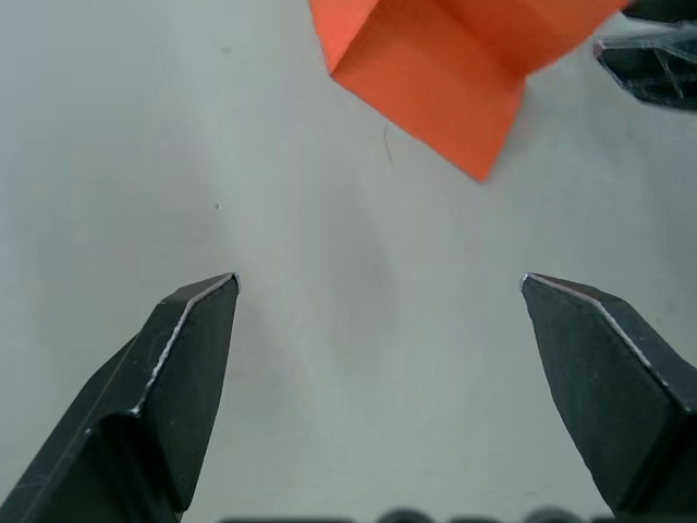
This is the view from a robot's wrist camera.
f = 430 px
Who's farther from the camera here, pixel column 131, row 145 or pixel column 566, row 337? Reply in plain English.
I'd go with pixel column 131, row 145.
Can you tell how far pixel column 628, row 169 is from the camera (meters)? Reply in plain English.
The camera is 0.237 m from pixel column 628, row 169.
what depth is pixel column 612, row 444 at
In meters, please. Reply in plain English.
It's about 0.069 m away.
Distance of pixel column 349, row 182 from the lens (meters)? Reply in plain English.
0.182 m.
depth from camera for pixel column 219, row 377
In meters, please. Reply in plain English.
Somewhere near 0.088 m.
Please tell me the depth of pixel column 562, row 309 as seen from the camera. In meters, please. Reply in plain English.
0.083 m, roughly.
